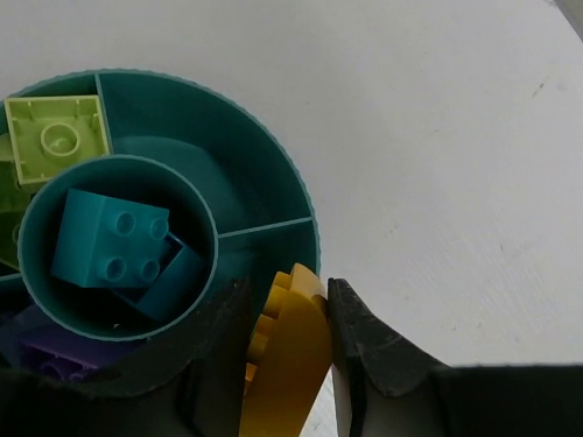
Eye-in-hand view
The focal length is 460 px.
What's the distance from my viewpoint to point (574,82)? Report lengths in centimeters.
About 36.2cm
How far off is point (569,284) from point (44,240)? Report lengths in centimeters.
About 33.7cm
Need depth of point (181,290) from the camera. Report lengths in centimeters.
About 18.5cm
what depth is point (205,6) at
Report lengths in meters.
About 0.303m
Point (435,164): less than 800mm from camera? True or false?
True
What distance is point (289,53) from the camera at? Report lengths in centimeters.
About 31.0cm
